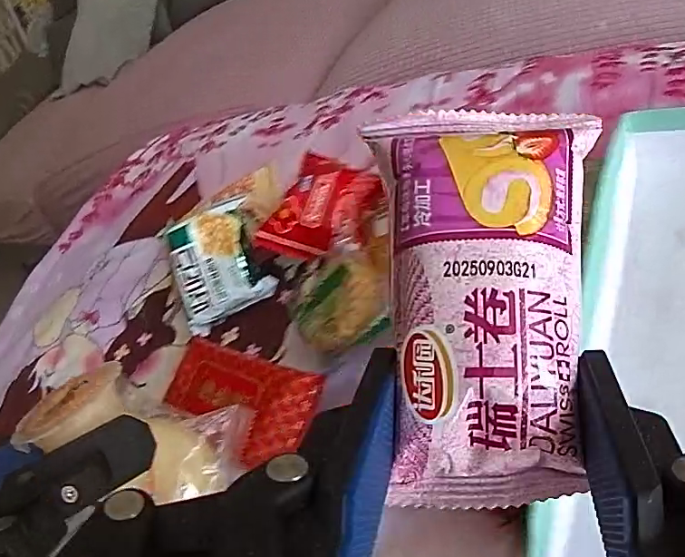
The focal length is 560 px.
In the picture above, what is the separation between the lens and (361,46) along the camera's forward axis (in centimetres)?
58.8

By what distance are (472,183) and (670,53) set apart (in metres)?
0.310

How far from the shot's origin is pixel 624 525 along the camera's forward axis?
67mm

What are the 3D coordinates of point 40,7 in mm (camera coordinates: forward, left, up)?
(1772, 1256, 971)

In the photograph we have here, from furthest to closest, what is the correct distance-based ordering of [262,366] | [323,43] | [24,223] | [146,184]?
1. [24,223]
2. [323,43]
3. [146,184]
4. [262,366]

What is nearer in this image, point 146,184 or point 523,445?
point 523,445

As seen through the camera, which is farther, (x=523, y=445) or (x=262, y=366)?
(x=262, y=366)

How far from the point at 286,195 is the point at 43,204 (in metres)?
0.971

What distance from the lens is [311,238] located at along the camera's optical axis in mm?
328

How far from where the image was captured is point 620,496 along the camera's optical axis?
7.1cm

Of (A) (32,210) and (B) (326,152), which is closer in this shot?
(B) (326,152)

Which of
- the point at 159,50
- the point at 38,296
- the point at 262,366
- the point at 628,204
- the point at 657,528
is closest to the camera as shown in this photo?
the point at 657,528

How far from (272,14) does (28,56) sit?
4.868ft

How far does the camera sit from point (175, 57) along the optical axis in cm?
97.3

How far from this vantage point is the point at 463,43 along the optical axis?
472 mm

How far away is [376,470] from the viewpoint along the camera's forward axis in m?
0.094

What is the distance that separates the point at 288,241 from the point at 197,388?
0.335ft

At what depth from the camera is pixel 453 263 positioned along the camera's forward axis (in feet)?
0.366

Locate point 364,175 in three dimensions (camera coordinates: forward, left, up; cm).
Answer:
(33.5, -1.3, 6.2)

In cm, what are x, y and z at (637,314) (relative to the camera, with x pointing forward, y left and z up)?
(21.4, -12.4, -1.8)

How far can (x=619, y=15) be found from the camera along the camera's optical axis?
0.383m

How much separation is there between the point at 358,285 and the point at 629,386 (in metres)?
0.135

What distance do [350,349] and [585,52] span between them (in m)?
0.301
